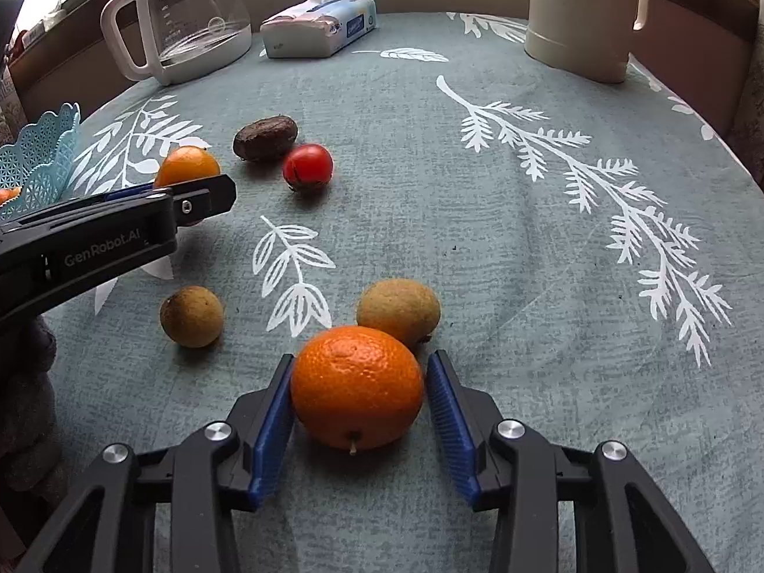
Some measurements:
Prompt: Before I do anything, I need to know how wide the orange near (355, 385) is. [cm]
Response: 3.7 cm

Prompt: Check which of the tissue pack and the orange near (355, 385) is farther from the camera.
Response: the tissue pack

